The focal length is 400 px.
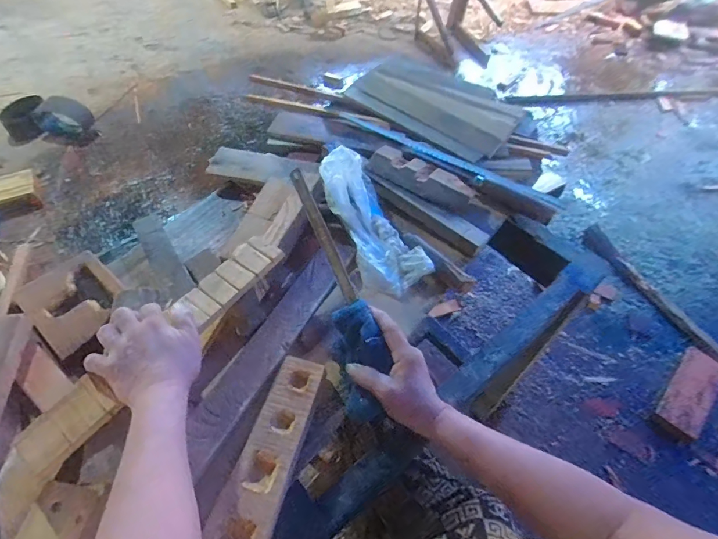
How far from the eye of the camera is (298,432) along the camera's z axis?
42.8 cm

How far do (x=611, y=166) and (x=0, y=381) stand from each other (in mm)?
2265

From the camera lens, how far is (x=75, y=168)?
6.086ft

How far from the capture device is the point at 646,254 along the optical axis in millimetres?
1615

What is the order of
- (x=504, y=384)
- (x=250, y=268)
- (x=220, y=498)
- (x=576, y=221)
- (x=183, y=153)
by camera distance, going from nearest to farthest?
(x=220, y=498) < (x=250, y=268) < (x=504, y=384) < (x=576, y=221) < (x=183, y=153)

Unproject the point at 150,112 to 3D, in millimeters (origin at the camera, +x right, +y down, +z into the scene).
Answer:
(-1086, -814, 2095)

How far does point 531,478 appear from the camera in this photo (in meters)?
0.40

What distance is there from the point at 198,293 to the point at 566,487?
0.44m

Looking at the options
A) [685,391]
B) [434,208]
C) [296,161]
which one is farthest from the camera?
[685,391]

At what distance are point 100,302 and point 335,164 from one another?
0.39 meters

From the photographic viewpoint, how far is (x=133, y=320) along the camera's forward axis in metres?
0.44

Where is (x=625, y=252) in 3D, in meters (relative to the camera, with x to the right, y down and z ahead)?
(1.043, -0.065, 1.579)

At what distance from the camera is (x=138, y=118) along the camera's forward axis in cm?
207.0

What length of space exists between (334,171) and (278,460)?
40.1 cm

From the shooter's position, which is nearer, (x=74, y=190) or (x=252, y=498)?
(x=252, y=498)

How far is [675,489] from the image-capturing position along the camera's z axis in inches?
42.14

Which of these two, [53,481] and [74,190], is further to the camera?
[74,190]

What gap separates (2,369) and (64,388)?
2.73 inches

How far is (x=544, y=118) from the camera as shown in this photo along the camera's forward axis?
91.46 inches

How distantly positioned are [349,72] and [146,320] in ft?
7.61

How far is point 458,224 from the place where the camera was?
0.61 m

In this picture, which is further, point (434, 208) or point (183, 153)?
point (183, 153)

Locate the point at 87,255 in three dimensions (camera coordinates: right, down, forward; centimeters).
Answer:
(-38.8, -2.0, 57.6)
